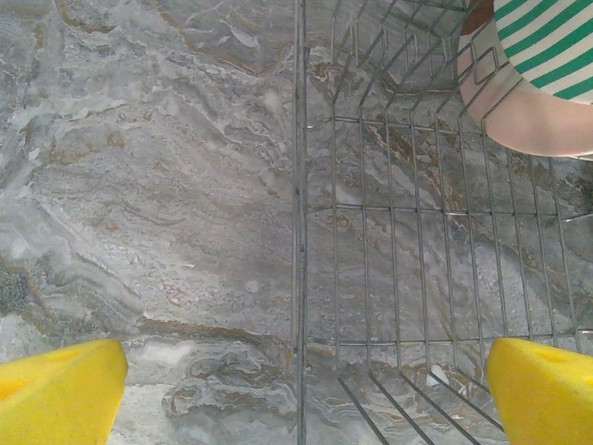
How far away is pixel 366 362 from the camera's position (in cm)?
30.5

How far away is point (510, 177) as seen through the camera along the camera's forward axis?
37.7 centimetres

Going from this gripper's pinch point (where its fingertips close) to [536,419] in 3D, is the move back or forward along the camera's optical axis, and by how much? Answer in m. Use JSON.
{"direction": "back", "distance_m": 0.017}

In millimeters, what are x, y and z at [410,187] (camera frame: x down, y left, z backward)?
(-34, -106, -351)

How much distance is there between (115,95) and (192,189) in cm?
10.6

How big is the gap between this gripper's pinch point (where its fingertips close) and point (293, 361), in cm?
21.4

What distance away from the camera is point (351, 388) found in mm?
298

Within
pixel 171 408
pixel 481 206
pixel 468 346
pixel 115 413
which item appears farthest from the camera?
pixel 481 206

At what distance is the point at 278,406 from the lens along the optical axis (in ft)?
0.930

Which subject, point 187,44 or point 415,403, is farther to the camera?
point 187,44

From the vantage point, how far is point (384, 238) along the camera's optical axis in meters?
0.333

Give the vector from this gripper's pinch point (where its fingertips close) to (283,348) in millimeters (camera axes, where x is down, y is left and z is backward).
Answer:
(66, 15, -201)

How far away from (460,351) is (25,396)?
1.097 feet

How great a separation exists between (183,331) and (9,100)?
0.234m

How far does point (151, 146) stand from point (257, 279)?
144 millimetres

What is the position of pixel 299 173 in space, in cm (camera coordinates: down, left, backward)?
(-4.4, 0.1, -32.9)

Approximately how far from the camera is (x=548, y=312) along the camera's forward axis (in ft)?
1.153

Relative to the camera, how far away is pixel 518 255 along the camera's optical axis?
35.9 centimetres

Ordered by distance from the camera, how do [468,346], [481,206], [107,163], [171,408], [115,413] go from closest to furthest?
[115,413]
[171,408]
[107,163]
[468,346]
[481,206]

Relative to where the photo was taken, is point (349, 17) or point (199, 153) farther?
point (349, 17)

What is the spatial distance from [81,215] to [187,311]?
0.371ft

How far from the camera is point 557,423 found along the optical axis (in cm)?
6.9

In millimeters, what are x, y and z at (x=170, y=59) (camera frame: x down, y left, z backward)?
(-148, 118, -328)

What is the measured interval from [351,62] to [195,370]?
31.9cm

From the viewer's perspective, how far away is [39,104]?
0.295 m

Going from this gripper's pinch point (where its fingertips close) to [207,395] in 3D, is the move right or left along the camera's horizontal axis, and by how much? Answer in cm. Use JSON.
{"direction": "left", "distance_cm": 7.3}

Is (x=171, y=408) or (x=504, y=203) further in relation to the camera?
(x=504, y=203)
